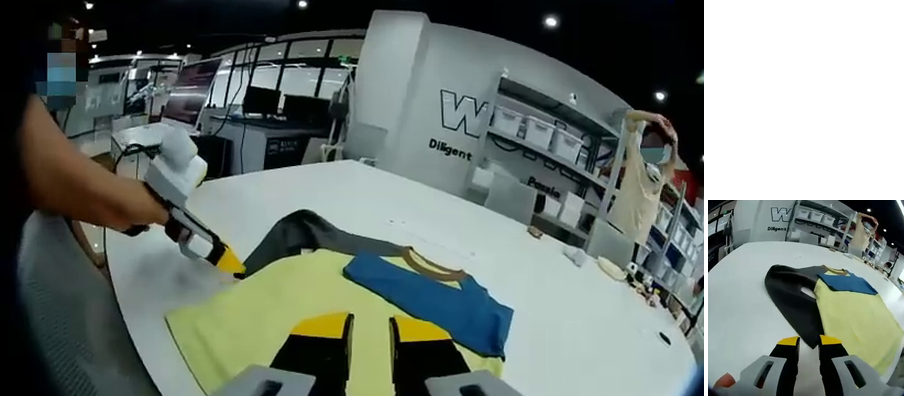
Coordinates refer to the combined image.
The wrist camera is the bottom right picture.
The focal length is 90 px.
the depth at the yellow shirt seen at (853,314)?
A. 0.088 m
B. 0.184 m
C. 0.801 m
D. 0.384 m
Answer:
B
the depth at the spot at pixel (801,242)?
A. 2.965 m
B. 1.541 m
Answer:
B
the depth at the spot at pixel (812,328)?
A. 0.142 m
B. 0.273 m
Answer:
A
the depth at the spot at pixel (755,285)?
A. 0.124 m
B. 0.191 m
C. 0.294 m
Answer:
B
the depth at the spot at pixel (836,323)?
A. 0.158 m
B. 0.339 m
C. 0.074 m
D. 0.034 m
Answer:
A
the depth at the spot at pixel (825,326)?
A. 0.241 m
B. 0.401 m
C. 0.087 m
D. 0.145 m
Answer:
D
